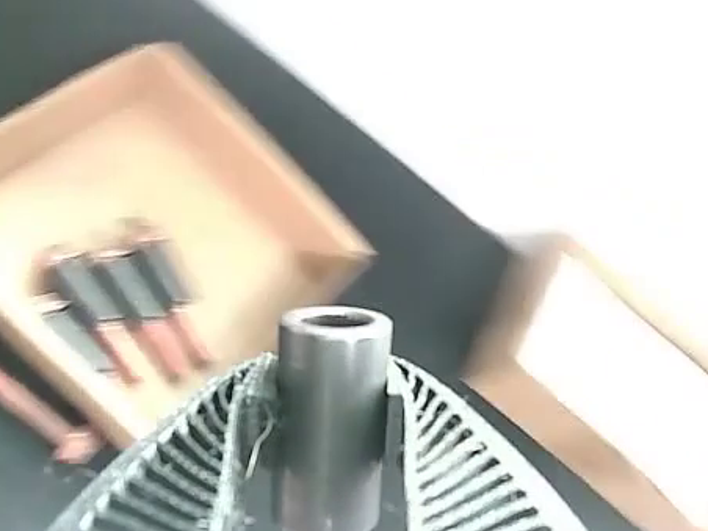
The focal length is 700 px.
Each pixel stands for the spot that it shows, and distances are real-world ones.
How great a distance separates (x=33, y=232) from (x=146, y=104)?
0.096 m

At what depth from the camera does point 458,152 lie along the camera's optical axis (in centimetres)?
48.6

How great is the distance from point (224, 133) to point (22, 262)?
12.2 centimetres

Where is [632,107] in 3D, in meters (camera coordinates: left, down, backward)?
(-0.158, -0.090, -0.401)

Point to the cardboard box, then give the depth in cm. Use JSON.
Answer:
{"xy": [246, 166], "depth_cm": 39.6}

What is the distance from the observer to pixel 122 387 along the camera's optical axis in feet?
1.155

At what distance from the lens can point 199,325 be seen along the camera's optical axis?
38.1 centimetres

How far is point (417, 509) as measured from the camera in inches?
3.74

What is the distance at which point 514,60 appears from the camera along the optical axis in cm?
41.3

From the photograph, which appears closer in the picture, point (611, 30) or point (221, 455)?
point (221, 455)

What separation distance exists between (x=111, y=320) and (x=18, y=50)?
15.9 centimetres

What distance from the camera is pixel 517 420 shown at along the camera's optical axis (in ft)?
1.464

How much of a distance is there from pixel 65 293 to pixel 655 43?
1.068 ft

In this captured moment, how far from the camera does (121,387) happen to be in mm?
352

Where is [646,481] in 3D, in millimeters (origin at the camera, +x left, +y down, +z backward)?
(-180, 133, -430)

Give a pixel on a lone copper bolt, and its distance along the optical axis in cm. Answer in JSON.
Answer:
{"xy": [7, 393], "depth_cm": 32.0}

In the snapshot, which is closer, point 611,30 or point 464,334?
point 611,30

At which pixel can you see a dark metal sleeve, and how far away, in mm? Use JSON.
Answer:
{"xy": [331, 426], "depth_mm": 121}

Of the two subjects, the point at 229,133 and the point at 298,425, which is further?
the point at 229,133

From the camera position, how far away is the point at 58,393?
0.337 m
